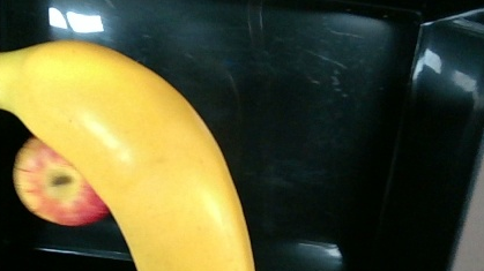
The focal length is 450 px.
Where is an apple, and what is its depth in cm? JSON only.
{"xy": [51, 188], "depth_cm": 27.7}
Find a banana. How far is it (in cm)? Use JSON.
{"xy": [105, 111], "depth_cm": 11.7}
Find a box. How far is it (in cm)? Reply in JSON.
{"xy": [341, 70], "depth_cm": 32.7}
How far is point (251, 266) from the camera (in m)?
0.136
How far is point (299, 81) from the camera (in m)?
0.328
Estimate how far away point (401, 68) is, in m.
0.327
